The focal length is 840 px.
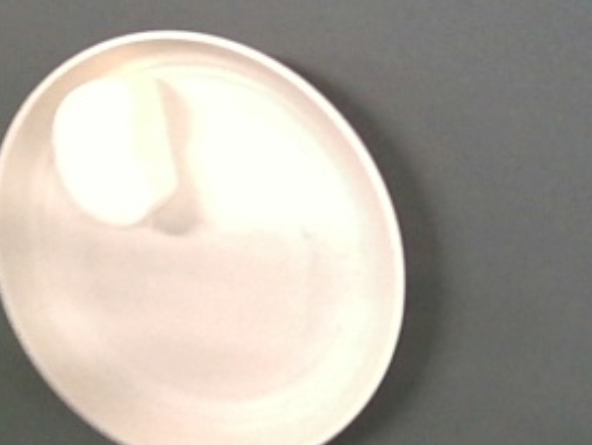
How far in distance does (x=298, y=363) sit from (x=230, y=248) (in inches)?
2.31

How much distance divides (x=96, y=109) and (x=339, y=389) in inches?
6.08

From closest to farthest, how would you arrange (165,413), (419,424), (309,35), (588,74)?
(588,74) → (309,35) → (419,424) → (165,413)

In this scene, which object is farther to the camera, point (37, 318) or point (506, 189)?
point (37, 318)

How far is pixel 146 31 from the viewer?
0.363 m

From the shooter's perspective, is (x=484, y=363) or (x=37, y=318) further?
(x=37, y=318)

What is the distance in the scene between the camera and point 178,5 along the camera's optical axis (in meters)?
0.355

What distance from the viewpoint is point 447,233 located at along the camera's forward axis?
13.56 inches

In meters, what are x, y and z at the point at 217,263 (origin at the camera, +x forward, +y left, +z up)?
(0.377, 0.035, -0.018)

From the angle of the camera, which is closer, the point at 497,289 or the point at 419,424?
the point at 497,289

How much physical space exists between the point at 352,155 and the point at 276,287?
0.072m

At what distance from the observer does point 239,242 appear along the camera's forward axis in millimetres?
371

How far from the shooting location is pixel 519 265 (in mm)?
339

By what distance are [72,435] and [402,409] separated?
0.175 metres

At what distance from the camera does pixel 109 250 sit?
391 millimetres

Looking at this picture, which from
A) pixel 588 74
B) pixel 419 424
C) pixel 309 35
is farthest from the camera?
pixel 419 424

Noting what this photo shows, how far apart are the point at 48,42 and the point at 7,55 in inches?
0.95

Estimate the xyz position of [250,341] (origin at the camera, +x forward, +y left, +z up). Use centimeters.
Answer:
(38.1, 2.1, -5.4)

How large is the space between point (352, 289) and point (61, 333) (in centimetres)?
14.8

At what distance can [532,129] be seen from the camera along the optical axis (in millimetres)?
324

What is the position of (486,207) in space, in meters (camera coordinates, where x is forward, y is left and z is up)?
(0.337, -0.075, 0.006)

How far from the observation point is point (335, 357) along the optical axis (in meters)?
0.361

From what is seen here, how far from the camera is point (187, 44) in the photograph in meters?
0.345
